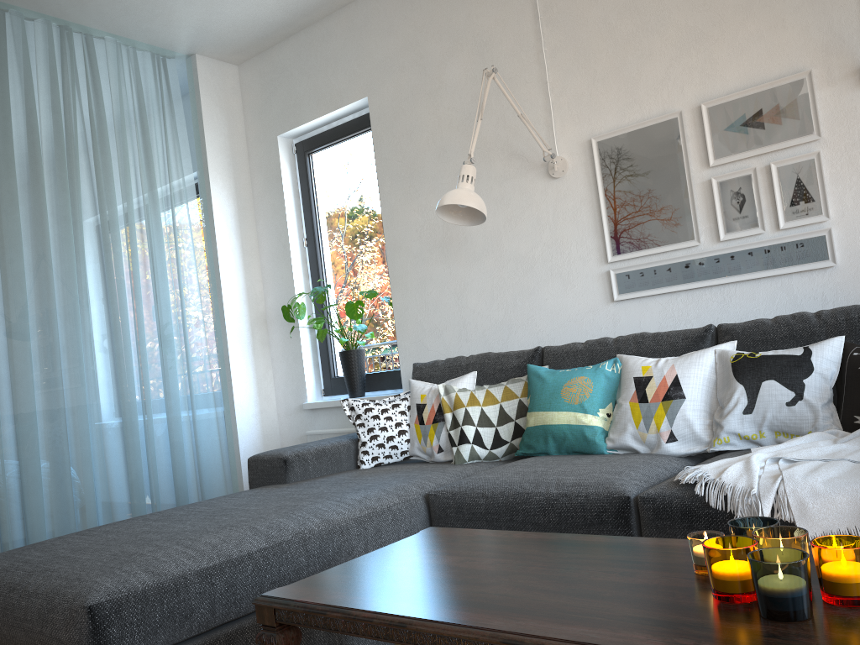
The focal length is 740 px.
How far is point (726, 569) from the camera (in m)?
1.083
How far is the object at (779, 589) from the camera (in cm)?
103.2
